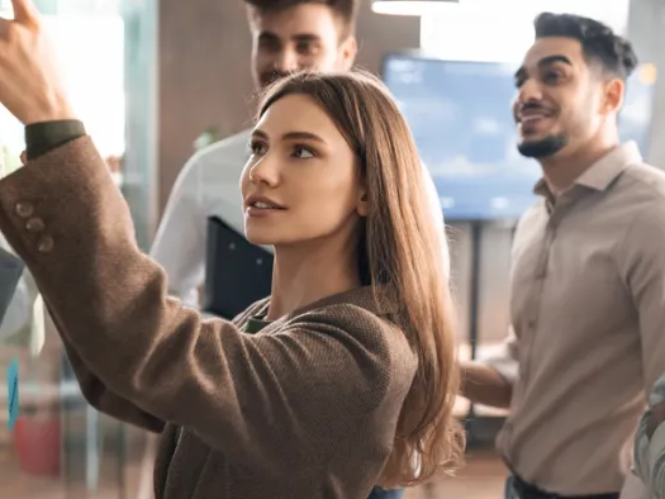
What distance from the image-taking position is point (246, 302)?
77.8 inches

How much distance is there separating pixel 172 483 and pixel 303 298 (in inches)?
9.7

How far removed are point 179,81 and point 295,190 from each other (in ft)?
14.3

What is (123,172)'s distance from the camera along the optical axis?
9.58 ft

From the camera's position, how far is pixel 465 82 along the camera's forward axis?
205 inches

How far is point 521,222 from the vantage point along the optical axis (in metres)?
2.22

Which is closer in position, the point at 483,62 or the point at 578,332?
the point at 578,332

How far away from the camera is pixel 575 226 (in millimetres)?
1919

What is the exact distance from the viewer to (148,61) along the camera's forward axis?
3949 mm

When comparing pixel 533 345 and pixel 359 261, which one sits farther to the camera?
pixel 533 345

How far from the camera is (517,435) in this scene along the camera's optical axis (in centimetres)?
193

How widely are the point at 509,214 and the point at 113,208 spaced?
463cm

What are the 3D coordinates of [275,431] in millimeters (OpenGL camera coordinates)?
(-54, -171, -967)

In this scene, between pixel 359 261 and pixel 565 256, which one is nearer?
pixel 359 261

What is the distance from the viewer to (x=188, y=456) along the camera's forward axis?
108 centimetres

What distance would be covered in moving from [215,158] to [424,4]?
2.13 meters

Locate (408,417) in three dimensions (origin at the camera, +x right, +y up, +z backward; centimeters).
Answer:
(9, -20, -121)

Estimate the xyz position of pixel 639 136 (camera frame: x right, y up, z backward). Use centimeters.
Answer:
(163, 60, -544)

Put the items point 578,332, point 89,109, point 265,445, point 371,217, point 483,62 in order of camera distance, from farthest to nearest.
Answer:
point 483,62 → point 89,109 → point 578,332 → point 371,217 → point 265,445

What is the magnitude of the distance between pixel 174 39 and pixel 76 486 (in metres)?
3.44

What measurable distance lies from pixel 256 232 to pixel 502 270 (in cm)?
449

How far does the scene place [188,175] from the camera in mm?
2165

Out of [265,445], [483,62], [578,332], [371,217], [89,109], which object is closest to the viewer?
[265,445]
